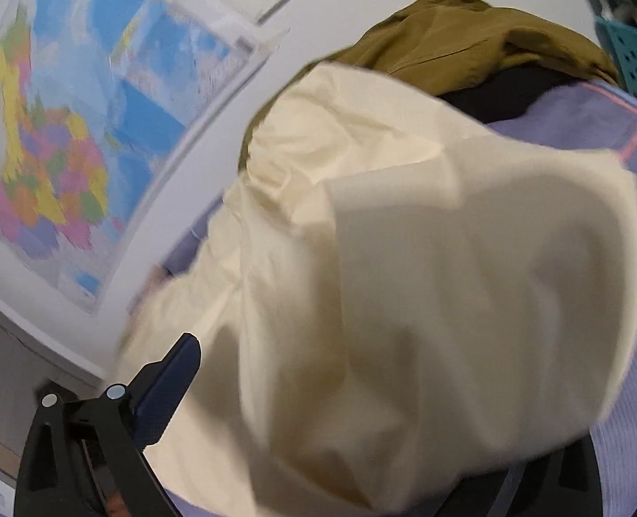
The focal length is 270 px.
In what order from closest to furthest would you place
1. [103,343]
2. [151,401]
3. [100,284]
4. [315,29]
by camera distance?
1. [151,401]
2. [315,29]
3. [100,284]
4. [103,343]

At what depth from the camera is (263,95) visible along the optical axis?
0.313 meters

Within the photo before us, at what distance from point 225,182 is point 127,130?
7.80 inches

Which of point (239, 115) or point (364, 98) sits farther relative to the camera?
point (239, 115)

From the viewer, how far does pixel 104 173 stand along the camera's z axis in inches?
14.80

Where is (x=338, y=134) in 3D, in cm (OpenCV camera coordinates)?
(1.3, -7.7, 15.8)

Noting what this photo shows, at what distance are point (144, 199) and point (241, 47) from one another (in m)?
0.327

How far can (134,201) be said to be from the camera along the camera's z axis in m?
0.430

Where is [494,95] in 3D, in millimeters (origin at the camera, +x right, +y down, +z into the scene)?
(120, -109, 131)

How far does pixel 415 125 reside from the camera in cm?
13.9

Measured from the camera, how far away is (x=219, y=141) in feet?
1.178

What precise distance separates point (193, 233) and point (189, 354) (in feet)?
1.341

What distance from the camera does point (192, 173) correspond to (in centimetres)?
39.7

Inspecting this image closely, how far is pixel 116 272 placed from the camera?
56.4 centimetres

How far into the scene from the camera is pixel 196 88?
292 millimetres

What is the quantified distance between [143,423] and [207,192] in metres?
0.417

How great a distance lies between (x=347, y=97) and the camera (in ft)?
0.492

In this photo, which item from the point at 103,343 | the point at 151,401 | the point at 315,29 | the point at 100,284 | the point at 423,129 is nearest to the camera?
the point at 151,401

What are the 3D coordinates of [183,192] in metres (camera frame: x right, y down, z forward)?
(-0.231, -0.115, 0.422)

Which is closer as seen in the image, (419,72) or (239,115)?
(419,72)

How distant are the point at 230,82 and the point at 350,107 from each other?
0.790 feet

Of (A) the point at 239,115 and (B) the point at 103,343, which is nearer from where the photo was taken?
(A) the point at 239,115

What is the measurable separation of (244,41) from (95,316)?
0.944 meters
